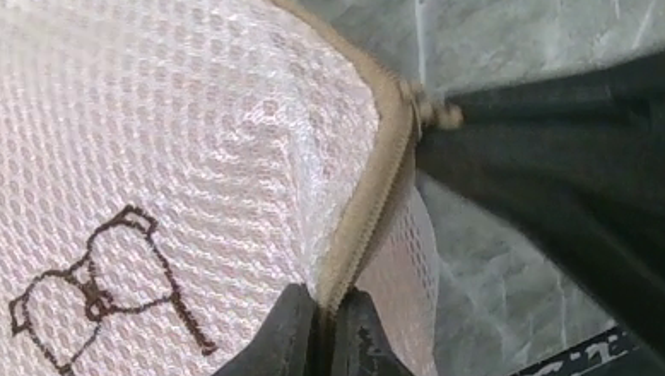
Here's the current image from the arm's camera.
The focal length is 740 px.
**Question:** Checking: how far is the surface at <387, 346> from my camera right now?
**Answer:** It's roughly 4.3in from the lens.

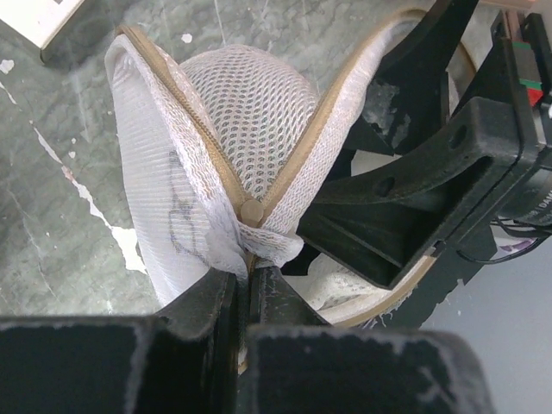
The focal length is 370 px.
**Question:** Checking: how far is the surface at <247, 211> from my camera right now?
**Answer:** It's roughly 4.4in from the lens.

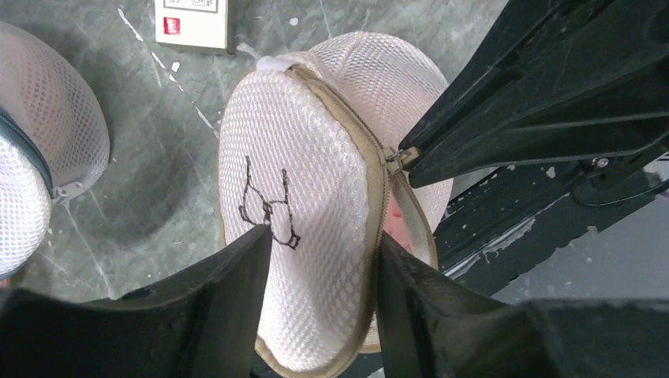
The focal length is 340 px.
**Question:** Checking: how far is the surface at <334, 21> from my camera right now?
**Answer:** It's roughly 11.7in from the lens.

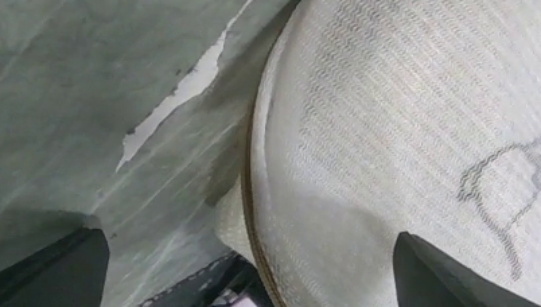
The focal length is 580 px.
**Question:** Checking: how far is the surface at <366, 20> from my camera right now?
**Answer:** It's roughly 5.8in from the lens.

